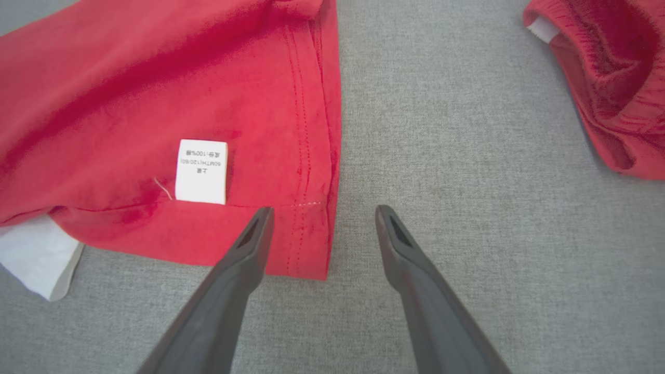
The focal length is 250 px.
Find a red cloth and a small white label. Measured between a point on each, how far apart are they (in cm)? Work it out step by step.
Red cloth: at (135, 74), depth ≈ 13.3 cm
Small white label: at (201, 154), depth ≈ 13.1 cm
Gap across the image ≈ 5.9 cm
Depth gap = 13.3 - 13.1 = 0.2 cm
Straight-line distance = sqrt(gap across the image^2 + depth gap^2) = sqrt(5.9^2 + 0.2^2) = 5.9 cm
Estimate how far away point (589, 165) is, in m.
0.137
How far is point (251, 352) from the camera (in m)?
0.122
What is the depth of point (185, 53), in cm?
14.0
